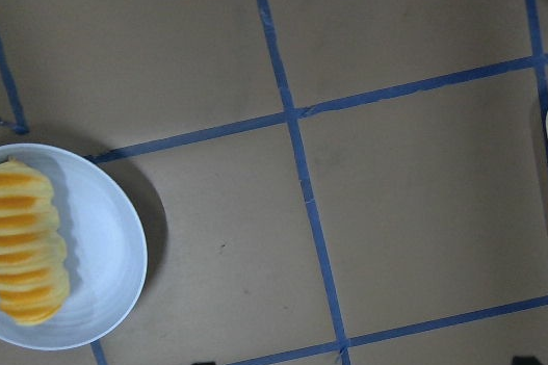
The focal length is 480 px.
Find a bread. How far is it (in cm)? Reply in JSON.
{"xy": [27, 242], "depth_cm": 43.1}
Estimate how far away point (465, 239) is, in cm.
48.4
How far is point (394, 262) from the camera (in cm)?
48.7
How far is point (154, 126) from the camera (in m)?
0.455
